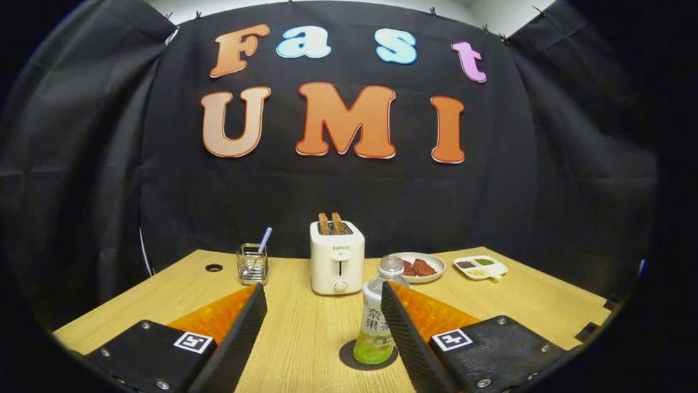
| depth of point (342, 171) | 29.2 inches. |
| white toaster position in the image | (337, 257) |
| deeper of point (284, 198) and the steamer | Steamer not found. |
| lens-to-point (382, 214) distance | 30.4 inches. |
